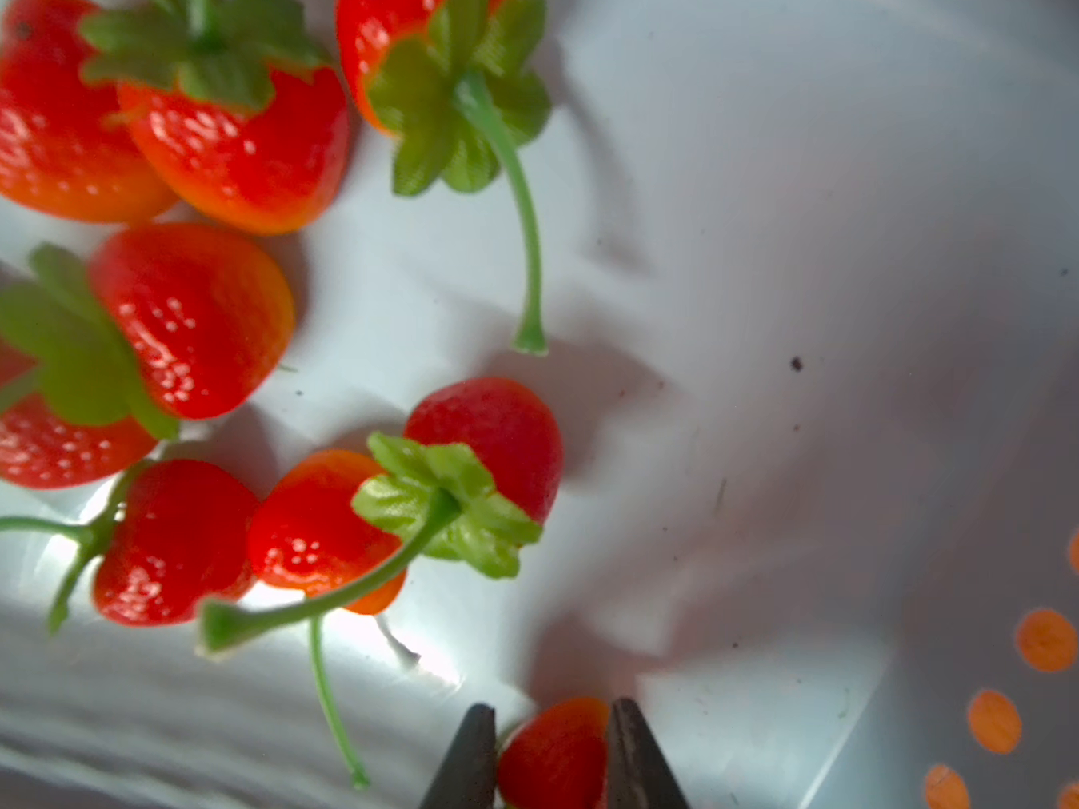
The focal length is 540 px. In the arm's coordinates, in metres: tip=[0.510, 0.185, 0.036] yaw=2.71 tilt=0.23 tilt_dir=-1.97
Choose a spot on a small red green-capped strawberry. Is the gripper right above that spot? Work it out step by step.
Small red green-capped strawberry: at (38, 139)
Spot straight below the gripper: (558, 734)
Offset right in the image ~ -0.069 m
Offset up in the image ~ 0.088 m
Image right, in the arm's axes = (cos(yaw), sin(yaw)) = (cos(2.71), sin(2.71)) = (-0.908, 0.418)
Image up, in the arm's axes = (-sin(yaw), cos(yaw)) = (-0.418, -0.908)
Move = offset right * image right + offset up * image up = -0.069 * (-0.908, 0.418) + 0.088 * (-0.418, -0.908) = (0.026, -0.109) m
Target = tip + move = (0.510, 0.185) + (0.026, -0.109) = (0.536, 0.076) m
Distance to move = sqrt(0.026**2 + (-0.109)**2) = 0.112 m
Lined up (within 0.02 m)? 0.112 >= 0.02, so no
